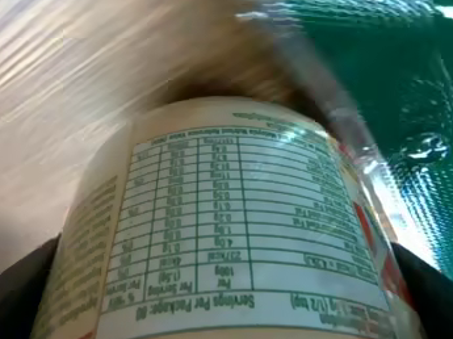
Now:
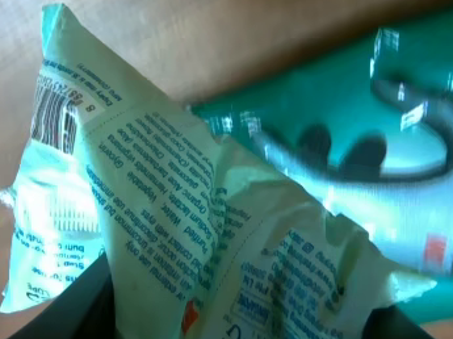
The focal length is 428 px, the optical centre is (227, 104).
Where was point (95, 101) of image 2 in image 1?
moved
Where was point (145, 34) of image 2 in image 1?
out of view
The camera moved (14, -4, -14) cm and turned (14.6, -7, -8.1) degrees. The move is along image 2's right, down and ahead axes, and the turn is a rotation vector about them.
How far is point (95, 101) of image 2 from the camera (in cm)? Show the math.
In image 1: it moved, so can't triangulate
Depth by eye ≈ 8.6 cm
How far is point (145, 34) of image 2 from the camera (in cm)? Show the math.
In image 1: out of view, so can't triangulate
Depth by eye ≈ 17.4 cm
